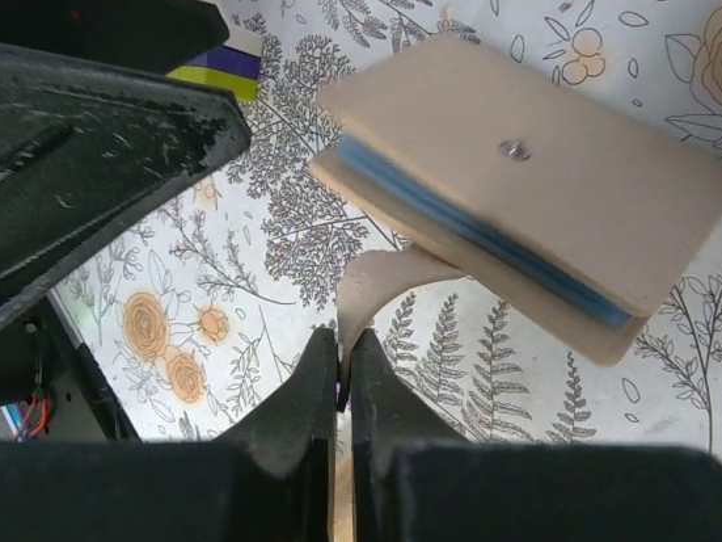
So how far away from us is the tan wallet in this picture? Report lengths in centimetres. -> approximately 14.6 cm
Before I do anything, I need to know how wide the tan wallet is. Report lengths in centimetres. -> approximately 10.2 cm
